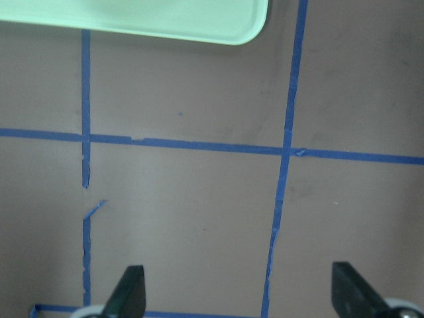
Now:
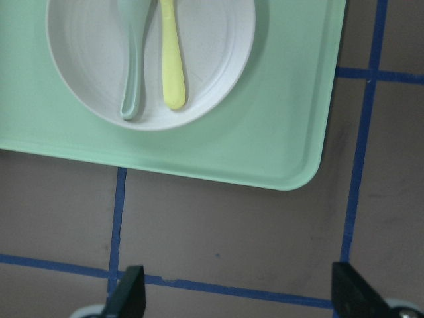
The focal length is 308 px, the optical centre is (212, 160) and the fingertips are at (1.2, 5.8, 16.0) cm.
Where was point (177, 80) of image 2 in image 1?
out of view
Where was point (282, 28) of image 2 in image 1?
out of view
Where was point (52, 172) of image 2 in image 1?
[18, 41]
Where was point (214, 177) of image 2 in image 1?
[172, 35]
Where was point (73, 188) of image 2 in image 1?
[40, 56]
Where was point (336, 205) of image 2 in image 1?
[282, 60]
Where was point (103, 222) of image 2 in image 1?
[72, 88]
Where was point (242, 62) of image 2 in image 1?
out of view
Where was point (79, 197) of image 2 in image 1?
[47, 65]
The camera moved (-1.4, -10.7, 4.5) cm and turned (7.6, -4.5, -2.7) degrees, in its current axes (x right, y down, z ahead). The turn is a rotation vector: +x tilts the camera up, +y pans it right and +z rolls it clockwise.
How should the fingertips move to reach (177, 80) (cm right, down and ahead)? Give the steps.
In image 1: out of view, so can't triangulate
Depth by eye: about 30.2 cm
Right of the camera = (x - centre x) * depth / focal length = (177 - 212) * 30.2 / 308 = -3.4 cm
Down from the camera = (y - centre y) * depth / focal length = (80 - 160) * 30.2 / 308 = -7.8 cm
Offset = (right, down, depth) - fingertips = (-3.4, -7.8, 30.2) - (1.2, 5.8, 16.0) = (-4.6, -13.6, 14.2) cm
Would the fingertips close on that exact spot? no
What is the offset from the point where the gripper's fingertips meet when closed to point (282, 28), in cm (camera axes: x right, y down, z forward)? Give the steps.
In image 1: out of view, so can't triangulate
Depth by eye: about 30.2 cm
Right of the camera = (x - centre x) * depth / focal length = (282 - 212) * 30.2 / 308 = 6.9 cm
Down from the camera = (y - centre y) * depth / focal length = (28 - 160) * 30.2 / 308 = -12.9 cm
Offset = (right, down, depth) - fingertips = (6.9, -12.9, 30.2) - (1.2, 5.8, 16.0) = (5.7, -18.7, 14.2) cm
Would the fingertips close on that exact spot? no
